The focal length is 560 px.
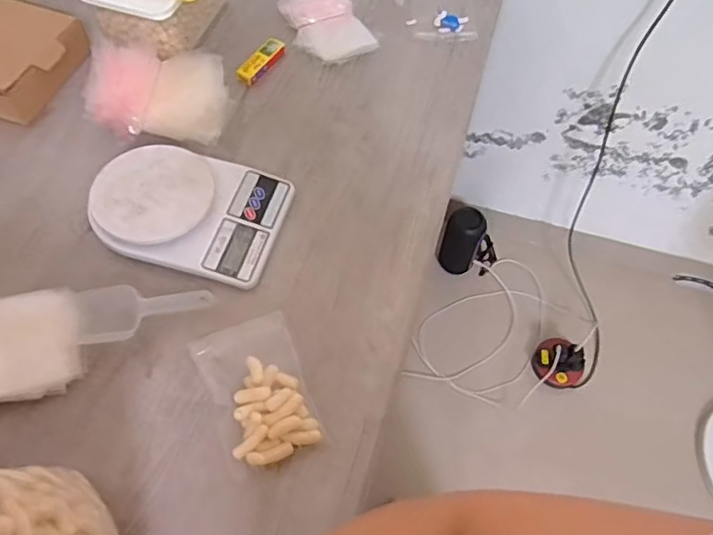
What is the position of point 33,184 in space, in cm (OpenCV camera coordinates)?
(-41.7, -10.7, 74.5)

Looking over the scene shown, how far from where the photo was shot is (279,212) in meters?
0.685

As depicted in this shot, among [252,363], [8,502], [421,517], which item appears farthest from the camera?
[252,363]

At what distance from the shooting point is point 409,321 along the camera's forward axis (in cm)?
63.5

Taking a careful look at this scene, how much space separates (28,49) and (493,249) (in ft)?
3.692

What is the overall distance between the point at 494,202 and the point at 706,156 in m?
0.523

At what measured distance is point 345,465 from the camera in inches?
21.78

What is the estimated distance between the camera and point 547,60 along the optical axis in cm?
115.7

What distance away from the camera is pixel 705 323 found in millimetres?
1677

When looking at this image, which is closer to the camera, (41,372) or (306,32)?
(41,372)

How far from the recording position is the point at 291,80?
0.811 m

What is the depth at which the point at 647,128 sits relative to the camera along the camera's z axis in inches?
46.43

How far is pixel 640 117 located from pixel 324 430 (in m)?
0.995

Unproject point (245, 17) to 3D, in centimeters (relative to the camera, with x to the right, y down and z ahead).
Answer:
(-18.0, -40.8, 92.1)

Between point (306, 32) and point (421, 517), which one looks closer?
point (421, 517)

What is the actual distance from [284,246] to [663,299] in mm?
1438

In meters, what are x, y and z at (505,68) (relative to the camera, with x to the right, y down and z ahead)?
(0.330, -0.439, 1.219)

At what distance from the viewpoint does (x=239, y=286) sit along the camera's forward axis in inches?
25.13

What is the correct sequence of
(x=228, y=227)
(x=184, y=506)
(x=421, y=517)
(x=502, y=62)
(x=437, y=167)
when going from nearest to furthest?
1. (x=421, y=517)
2. (x=184, y=506)
3. (x=228, y=227)
4. (x=437, y=167)
5. (x=502, y=62)

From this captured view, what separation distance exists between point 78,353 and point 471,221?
3.549ft

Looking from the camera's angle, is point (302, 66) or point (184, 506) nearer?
point (184, 506)

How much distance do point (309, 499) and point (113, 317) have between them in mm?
282

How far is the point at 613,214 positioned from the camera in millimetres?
1457
